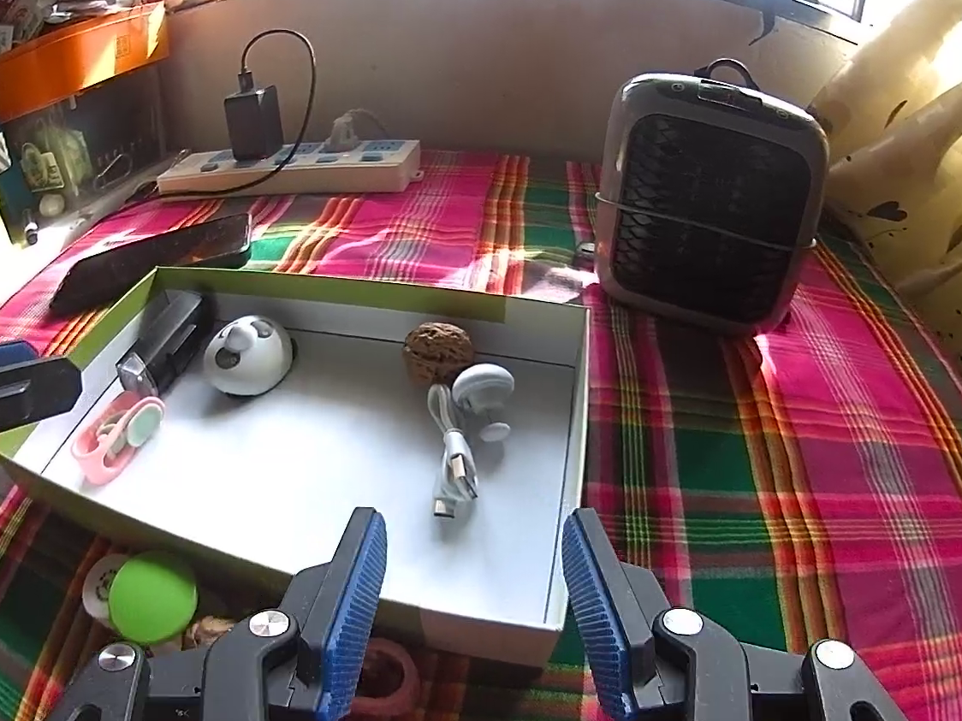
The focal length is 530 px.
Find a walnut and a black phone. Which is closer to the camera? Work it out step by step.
Walnut: pixel (437, 351), depth ~ 21.9 cm
Black phone: pixel (218, 242), depth ~ 32.7 cm
Depths: 21.9 < 32.7
Closer to the camera: walnut
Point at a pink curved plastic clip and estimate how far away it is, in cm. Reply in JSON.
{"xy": [104, 447], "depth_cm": 18.4}
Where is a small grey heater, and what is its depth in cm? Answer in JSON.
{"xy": [713, 173], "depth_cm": 21.6}
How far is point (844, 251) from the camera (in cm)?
38.4
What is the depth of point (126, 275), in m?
0.303
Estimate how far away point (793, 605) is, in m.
0.157
